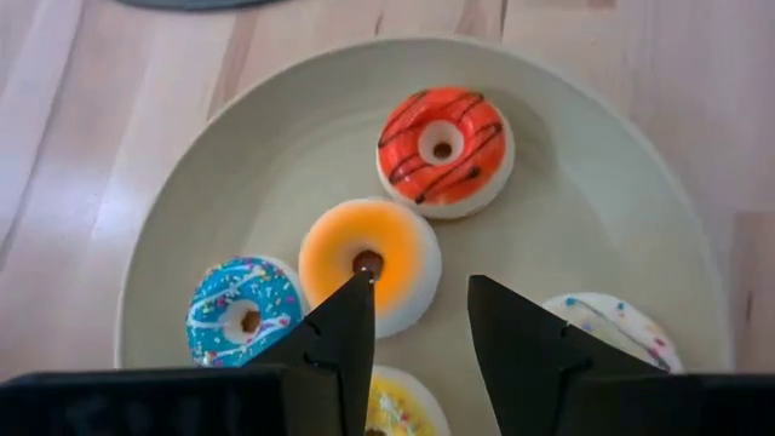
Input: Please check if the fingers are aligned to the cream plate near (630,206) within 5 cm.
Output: no
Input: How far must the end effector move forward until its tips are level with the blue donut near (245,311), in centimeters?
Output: 5 cm
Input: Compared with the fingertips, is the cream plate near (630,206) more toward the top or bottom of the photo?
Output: top
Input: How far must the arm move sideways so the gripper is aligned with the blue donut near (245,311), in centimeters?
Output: 7 cm left
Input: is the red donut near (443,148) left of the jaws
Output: no
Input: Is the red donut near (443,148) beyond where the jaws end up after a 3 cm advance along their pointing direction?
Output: yes
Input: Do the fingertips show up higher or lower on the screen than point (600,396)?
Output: higher
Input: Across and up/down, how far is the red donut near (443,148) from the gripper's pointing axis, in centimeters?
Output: 1 cm right, 3 cm up
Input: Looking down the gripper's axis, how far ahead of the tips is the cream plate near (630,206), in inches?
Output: 2 in
